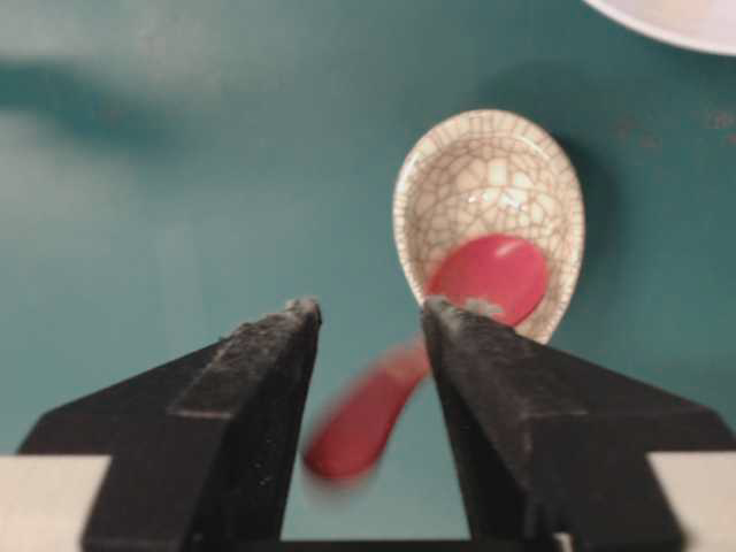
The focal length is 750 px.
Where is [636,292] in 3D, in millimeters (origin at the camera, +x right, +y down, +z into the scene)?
(99, 2, 271)

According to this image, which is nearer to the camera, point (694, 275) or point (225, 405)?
point (225, 405)

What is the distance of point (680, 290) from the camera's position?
0.877ft

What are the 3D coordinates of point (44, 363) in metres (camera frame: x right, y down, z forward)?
(-0.141, 0.034, 0.330)

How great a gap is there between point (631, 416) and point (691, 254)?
20.0 cm

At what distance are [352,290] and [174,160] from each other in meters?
0.091

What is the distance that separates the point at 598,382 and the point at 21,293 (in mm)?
294

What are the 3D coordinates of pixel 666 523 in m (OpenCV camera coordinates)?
(0.031, 0.024, 0.077)

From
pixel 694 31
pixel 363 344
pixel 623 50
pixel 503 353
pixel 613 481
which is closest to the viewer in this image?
pixel 613 481

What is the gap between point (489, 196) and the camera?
0.260 metres

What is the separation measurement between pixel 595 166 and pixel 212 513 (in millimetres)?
221

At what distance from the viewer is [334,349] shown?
29.9cm

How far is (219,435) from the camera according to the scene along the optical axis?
8.6 cm

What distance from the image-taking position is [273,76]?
11.54 inches

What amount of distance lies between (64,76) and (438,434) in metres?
0.214

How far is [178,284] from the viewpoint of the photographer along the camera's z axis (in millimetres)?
311

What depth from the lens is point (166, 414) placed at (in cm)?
9.0

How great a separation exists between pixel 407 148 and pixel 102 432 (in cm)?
21.6

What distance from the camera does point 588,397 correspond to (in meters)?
0.093

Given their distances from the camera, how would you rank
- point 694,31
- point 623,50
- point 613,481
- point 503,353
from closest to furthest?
1. point 613,481
2. point 503,353
3. point 694,31
4. point 623,50

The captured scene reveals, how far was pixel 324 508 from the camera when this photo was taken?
12.25 inches

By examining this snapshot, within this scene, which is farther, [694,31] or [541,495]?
[694,31]

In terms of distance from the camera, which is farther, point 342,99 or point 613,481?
point 342,99
